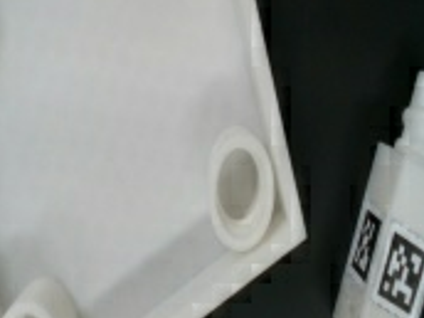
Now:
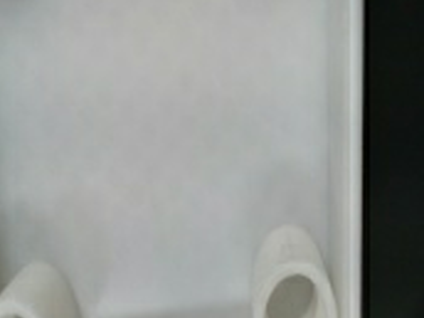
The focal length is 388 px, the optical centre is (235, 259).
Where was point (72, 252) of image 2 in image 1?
[61, 255]
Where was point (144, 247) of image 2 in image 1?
[117, 217]
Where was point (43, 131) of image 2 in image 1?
[21, 168]
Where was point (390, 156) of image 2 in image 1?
[295, 29]
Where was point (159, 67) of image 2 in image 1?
[101, 63]
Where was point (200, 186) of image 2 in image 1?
[152, 139]
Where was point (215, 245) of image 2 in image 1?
[173, 181]
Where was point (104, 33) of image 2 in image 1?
[55, 60]
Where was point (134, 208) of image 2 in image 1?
[103, 188]
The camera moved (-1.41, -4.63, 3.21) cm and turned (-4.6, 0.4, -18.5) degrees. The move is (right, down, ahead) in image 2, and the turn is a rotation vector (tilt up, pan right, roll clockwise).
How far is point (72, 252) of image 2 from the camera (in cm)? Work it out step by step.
In image 1: (61, 255)
Lens distortion: small
With the camera's turn undone = (61, 255) rotated by (4.6, -0.4, 18.5) degrees = (71, 168)
Shift in y = 168 - 252 = -84 px
Pixels from centre = 168 - 259 = -91 px
Depth = (focal length * move down - pixels from centre * move ahead) / shift = (388 * (-4.63) - (-91) * 3.21) / (-84) = (-1796.44 - (-292.11)) / (-84) = -1504.33 / (-84) = 17.9 cm
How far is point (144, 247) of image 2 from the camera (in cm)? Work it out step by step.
In image 1: (117, 217)
Lens distortion: small, but non-square pixels can throw off triangulation
Depth by eye: about 17.7 cm
